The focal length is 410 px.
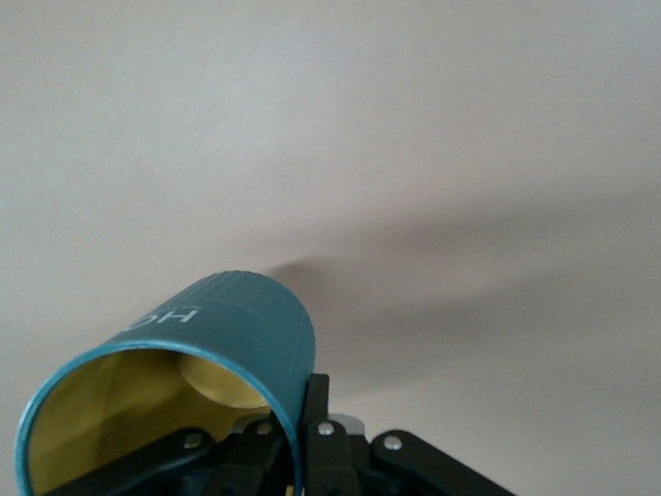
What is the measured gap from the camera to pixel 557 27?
234 millimetres

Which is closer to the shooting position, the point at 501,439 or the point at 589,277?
the point at 589,277

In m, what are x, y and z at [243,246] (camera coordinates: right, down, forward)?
(-0.058, -0.001, 0.272)

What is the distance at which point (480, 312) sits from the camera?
0.271 m

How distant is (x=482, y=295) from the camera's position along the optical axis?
0.880ft

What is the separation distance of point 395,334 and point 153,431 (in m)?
0.161

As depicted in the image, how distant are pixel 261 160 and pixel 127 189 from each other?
0.302 ft

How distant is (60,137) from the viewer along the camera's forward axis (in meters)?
0.265

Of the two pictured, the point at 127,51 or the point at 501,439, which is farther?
the point at 501,439

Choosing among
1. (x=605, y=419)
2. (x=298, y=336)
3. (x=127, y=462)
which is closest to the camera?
(x=127, y=462)

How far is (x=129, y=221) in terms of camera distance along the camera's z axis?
0.274 meters

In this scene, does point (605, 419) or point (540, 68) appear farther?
point (605, 419)

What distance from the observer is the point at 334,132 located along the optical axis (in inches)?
9.96

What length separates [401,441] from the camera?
10.8cm

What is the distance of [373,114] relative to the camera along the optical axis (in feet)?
0.819

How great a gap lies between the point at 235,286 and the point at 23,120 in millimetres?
214

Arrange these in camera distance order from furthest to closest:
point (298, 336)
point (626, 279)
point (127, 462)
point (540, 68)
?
point (626, 279) > point (540, 68) > point (298, 336) > point (127, 462)

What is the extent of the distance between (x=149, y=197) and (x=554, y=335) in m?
0.285

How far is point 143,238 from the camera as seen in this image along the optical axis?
0.903ft

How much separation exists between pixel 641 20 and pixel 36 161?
15.02 inches

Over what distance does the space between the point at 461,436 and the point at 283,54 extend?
0.933ft

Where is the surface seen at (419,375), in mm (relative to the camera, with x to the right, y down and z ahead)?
(62, 89, 282)

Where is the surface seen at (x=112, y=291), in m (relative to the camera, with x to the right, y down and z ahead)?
(-0.153, 0.030, 0.284)
